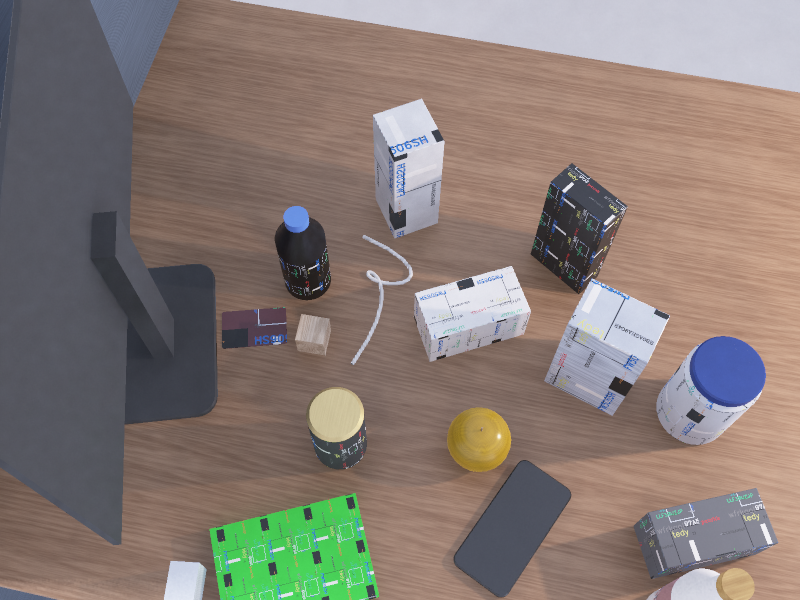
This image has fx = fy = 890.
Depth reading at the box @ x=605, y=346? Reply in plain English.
The depth is 99.4 centimetres.
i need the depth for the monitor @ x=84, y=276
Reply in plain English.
Roughly 89.3 centimetres.
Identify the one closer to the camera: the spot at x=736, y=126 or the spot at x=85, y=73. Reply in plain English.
Going with the spot at x=85, y=73.
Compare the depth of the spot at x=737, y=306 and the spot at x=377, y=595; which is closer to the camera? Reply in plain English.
The nearer one is the spot at x=377, y=595.
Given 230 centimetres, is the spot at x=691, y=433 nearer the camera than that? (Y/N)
Y
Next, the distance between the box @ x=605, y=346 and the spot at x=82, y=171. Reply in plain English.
~59.3 centimetres
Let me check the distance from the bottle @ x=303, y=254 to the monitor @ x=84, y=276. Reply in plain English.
My estimate is 28.9 centimetres.
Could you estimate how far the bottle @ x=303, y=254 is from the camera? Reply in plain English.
About 110.1 centimetres from the camera.
